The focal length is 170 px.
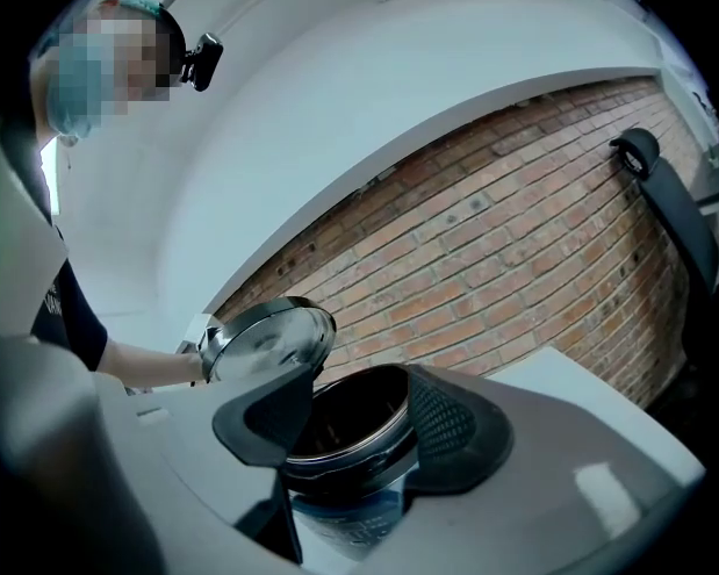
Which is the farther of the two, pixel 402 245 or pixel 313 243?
pixel 313 243

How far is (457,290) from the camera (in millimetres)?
449

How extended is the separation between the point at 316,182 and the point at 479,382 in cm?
53.8

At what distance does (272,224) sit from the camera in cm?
51.4

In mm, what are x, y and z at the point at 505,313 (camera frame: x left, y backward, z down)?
(-397, -396, 72)

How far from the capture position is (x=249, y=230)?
54.9cm

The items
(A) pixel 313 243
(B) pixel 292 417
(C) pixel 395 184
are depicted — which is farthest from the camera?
(A) pixel 313 243

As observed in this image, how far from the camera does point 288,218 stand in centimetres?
49.6

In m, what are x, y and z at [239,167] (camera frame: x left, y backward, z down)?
(0.471, -0.525, -0.470)

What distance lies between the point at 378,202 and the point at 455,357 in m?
0.526

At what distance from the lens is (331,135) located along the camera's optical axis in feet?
1.312

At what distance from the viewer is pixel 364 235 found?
550 mm

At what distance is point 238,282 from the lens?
718 mm

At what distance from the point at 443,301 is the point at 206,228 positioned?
1010mm

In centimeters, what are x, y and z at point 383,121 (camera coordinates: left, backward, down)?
(-6.7, -35.7, -44.1)

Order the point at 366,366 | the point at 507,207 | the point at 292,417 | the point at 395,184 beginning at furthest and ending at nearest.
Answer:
1. the point at 366,366
2. the point at 395,184
3. the point at 507,207
4. the point at 292,417

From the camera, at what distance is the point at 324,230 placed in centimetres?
60.7

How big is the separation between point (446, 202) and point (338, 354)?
23.80 inches

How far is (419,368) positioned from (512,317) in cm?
49.0

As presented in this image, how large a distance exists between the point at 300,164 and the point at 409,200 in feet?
1.145

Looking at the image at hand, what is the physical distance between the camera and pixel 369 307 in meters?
0.551

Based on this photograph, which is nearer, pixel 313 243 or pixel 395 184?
pixel 395 184

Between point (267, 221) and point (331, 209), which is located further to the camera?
point (331, 209)
